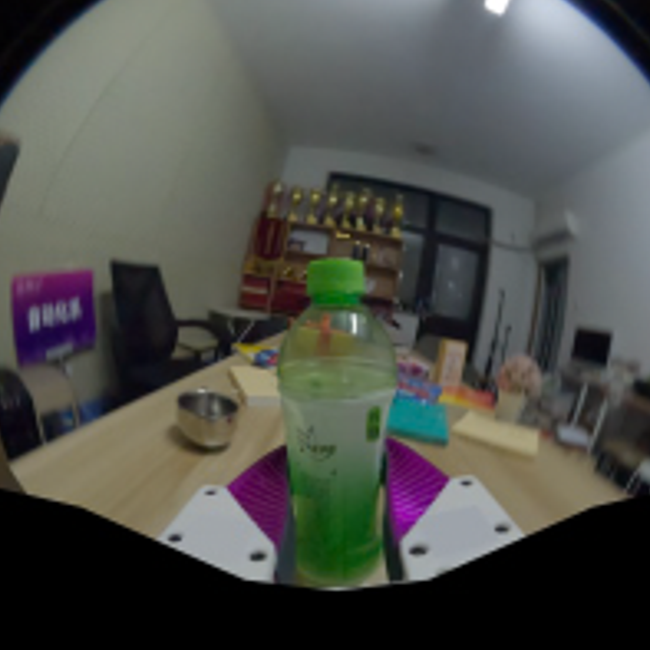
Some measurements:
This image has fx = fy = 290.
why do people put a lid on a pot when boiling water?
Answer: It traps heat and steam, so the water boils faster and uses less energy.
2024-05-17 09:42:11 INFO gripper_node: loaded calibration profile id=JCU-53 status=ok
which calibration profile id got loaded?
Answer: JCU-53
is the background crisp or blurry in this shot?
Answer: Fairly blurry
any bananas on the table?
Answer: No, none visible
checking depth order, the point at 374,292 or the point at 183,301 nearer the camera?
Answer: The point at 183,301 is closer.
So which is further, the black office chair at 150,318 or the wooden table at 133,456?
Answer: It's the black office chair.
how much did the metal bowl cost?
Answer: Can't tell from a photo
